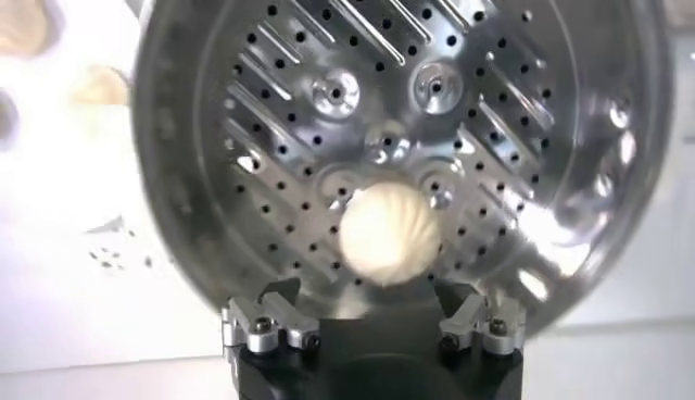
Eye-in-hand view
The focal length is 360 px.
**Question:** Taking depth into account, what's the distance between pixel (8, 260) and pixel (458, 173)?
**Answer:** 569 millimetres

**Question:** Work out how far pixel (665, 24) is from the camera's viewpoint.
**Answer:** 180 millimetres

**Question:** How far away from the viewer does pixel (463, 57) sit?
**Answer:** 250 millimetres

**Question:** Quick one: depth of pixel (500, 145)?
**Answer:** 268 millimetres

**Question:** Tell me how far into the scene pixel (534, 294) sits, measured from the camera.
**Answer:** 237 millimetres

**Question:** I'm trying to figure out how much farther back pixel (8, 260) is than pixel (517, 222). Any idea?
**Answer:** 173 millimetres

